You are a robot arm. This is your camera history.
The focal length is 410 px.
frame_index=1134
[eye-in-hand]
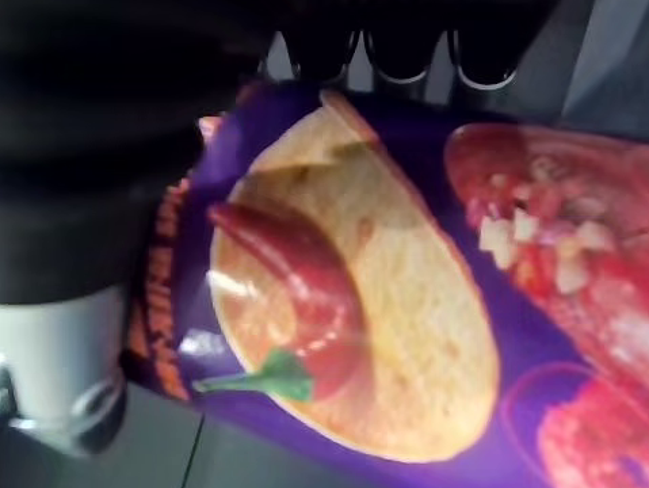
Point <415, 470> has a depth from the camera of 3 inches.
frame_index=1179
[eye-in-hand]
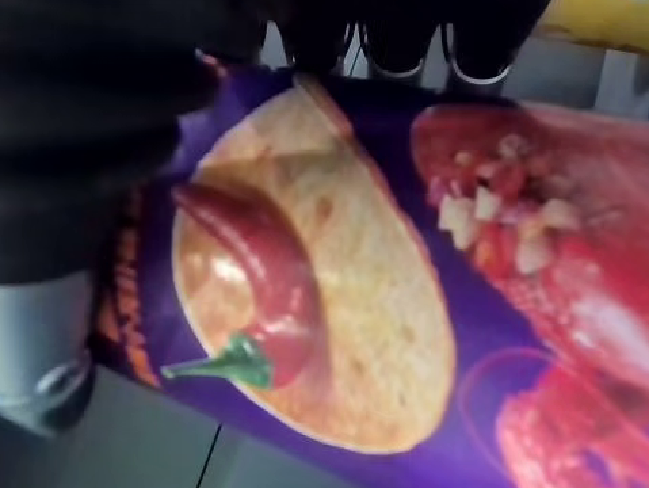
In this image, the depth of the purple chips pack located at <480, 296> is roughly 2 inches.
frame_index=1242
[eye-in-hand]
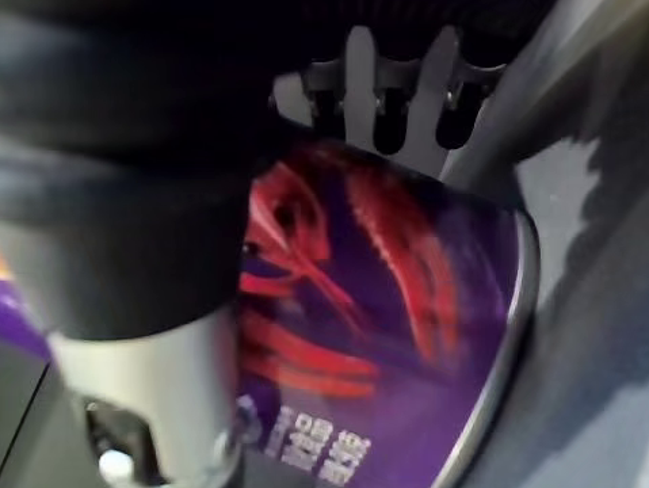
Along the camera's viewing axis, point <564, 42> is 5 inches out.
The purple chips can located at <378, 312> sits 3 inches from the camera.
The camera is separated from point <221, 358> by 3 inches.
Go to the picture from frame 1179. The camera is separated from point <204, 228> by 3 inches.
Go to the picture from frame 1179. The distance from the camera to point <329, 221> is 3 inches.
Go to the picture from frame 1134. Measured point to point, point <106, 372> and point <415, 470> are 2 inches apart.
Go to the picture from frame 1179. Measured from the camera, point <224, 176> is 3 inches away.
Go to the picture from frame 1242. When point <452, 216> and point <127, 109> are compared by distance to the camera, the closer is point <127, 109>.
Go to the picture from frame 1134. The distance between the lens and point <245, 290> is 3 inches.
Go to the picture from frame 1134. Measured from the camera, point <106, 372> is 3 inches away.
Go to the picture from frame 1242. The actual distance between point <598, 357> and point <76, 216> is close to 3 inches.
